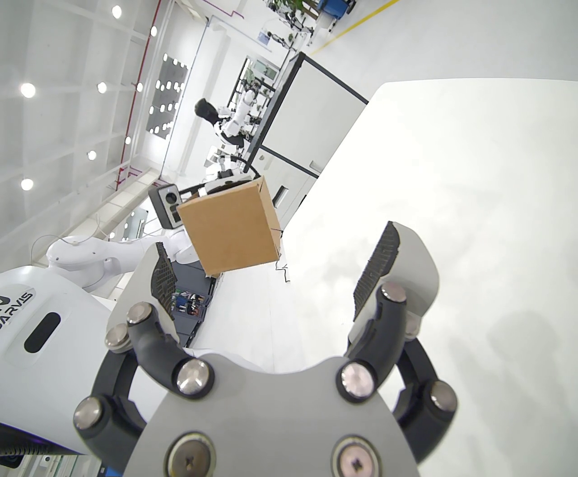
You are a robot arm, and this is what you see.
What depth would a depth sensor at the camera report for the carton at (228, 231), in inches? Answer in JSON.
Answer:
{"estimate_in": 8.1}
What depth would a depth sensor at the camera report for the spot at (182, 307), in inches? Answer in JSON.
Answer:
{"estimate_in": 186.2}
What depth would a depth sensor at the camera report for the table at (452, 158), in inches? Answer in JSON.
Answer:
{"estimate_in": 12.6}
